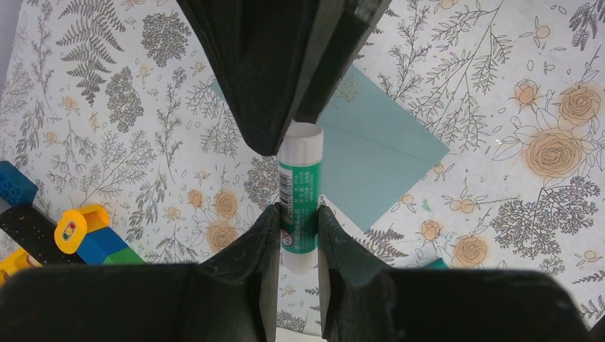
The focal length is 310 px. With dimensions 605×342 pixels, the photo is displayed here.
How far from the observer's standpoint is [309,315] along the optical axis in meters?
0.333

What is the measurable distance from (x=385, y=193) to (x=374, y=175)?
0.020 m

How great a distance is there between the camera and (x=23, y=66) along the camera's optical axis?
0.392m

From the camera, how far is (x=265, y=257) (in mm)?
86

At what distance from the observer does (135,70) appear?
0.347 m

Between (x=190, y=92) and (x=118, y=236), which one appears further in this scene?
(x=118, y=236)

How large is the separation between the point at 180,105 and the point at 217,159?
0.241 feet

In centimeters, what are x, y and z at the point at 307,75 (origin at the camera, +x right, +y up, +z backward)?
(0.1, 3.0, -9.4)

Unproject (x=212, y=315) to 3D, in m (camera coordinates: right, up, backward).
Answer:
(-0.015, -0.022, -0.049)

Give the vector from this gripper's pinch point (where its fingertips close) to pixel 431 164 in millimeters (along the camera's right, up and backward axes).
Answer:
(117, 27, -126)

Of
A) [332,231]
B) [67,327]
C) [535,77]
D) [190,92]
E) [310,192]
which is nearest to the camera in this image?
[67,327]

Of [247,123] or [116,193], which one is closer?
[247,123]

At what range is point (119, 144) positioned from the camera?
36.8 cm

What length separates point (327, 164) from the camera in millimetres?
302

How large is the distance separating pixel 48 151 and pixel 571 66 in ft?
1.884

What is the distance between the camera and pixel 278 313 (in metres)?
0.342

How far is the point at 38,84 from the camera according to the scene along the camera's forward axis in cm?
39.0

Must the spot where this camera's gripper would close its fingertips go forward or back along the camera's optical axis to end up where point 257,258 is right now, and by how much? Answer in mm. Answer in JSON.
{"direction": "back", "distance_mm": 67}

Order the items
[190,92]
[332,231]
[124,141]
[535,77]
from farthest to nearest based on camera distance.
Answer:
[124,141] → [190,92] → [535,77] → [332,231]

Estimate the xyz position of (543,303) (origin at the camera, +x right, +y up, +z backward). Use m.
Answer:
(0.024, -0.013, -0.031)

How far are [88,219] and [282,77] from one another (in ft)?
1.254

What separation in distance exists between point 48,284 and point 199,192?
328 mm

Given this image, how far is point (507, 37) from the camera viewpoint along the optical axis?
24.7 cm

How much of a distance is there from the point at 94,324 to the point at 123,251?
410 millimetres

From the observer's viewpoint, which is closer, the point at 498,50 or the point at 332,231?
the point at 332,231

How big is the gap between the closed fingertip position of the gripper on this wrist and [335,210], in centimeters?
16.2

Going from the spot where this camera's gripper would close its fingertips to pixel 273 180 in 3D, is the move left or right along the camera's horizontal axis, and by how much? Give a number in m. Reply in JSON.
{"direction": "left", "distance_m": 0.029}
